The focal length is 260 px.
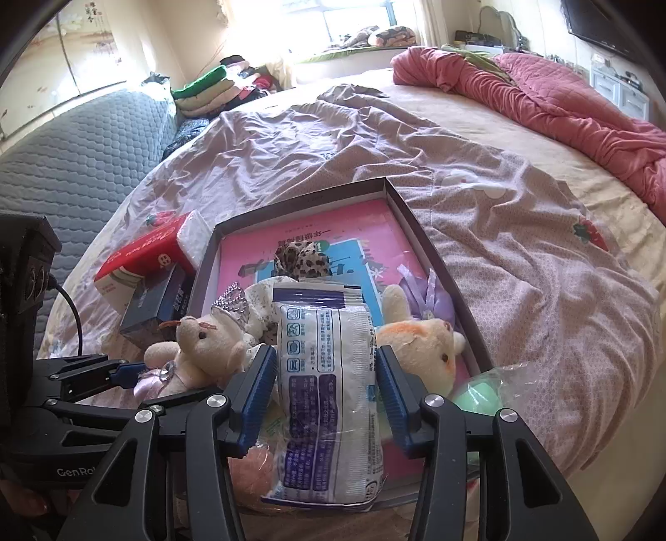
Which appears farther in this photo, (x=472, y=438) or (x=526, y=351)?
(x=526, y=351)

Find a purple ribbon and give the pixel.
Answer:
[433, 295]

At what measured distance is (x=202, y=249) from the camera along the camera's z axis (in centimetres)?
26.8

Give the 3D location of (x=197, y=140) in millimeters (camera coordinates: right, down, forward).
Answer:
(-396, -441, 618)

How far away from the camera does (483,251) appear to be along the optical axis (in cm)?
21.2

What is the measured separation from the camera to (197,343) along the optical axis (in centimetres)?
13.1

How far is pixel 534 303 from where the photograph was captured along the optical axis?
16.6 centimetres

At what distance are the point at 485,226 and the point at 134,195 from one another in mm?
821

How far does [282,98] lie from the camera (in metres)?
1.084

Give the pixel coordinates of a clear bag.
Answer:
[475, 399]

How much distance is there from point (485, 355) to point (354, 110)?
0.590 meters

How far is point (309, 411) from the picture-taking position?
96 mm

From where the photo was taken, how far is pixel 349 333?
0.366 feet

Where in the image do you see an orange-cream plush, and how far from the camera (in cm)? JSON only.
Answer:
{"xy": [424, 345], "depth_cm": 12.2}

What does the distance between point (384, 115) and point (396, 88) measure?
568 mm

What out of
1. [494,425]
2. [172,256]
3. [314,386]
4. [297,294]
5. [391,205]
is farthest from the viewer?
[391,205]

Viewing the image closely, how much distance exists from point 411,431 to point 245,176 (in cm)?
51.7

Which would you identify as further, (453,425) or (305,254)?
(305,254)

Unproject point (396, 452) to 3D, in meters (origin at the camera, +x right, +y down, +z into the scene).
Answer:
(0.043, 0.107, 0.135)

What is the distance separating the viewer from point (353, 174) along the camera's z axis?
0.351 meters
